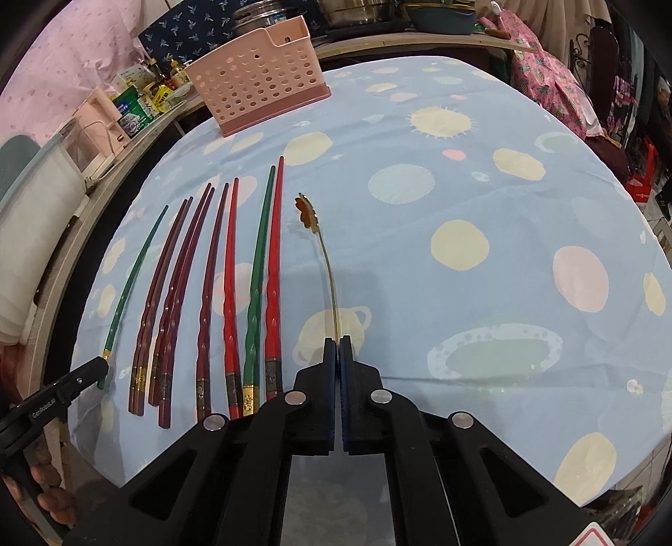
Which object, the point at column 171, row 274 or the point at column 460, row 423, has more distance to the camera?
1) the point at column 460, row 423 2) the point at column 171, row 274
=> 2)
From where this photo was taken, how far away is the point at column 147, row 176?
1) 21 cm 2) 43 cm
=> 2)
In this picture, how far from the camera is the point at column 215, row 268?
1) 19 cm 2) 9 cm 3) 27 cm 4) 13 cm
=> 1)
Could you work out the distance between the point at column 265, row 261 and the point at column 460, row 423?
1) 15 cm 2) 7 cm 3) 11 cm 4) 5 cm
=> 1)
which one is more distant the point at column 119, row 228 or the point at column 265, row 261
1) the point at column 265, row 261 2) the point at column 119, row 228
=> 2)
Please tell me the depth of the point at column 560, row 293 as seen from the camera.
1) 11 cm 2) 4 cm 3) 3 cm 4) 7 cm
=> 1)
